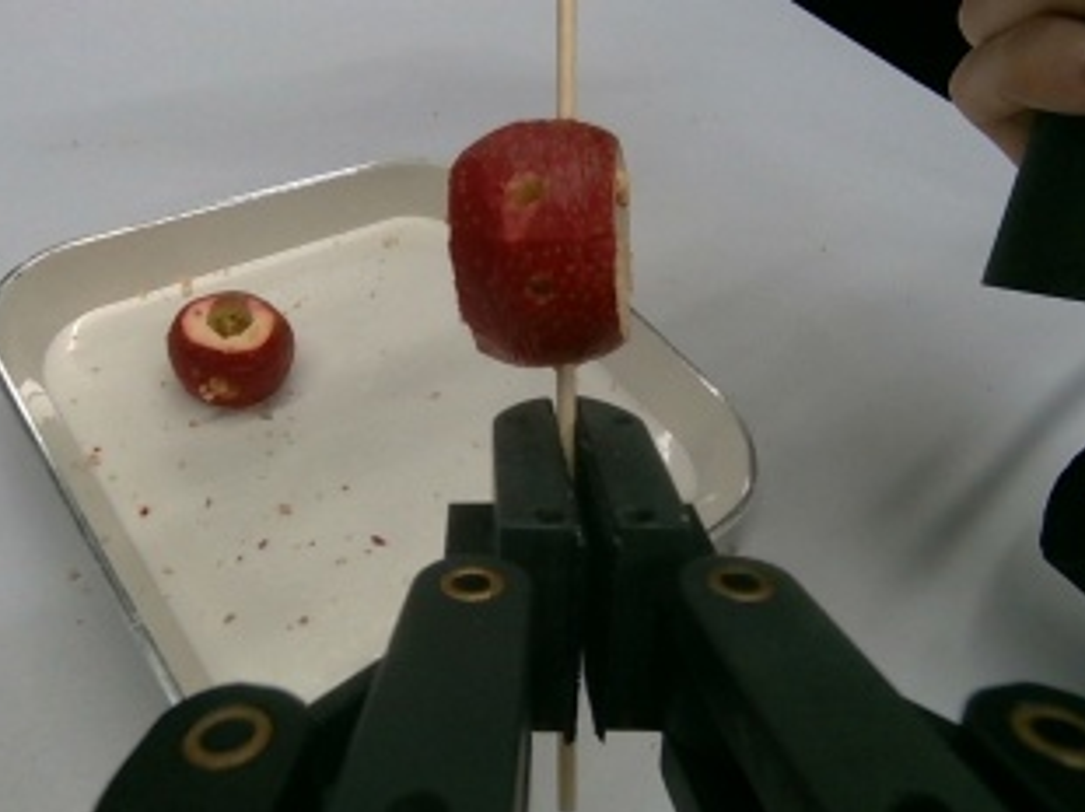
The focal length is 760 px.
Query: From the viewpoint of someone looking out from the camera, is the red fruit chunk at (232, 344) on their right or left?
Result: left
Query: With pixel x increasing to the right, is the image centre's x minus the white metal tray at (264, 516)'s x-coordinate positive or negative?
Result: positive
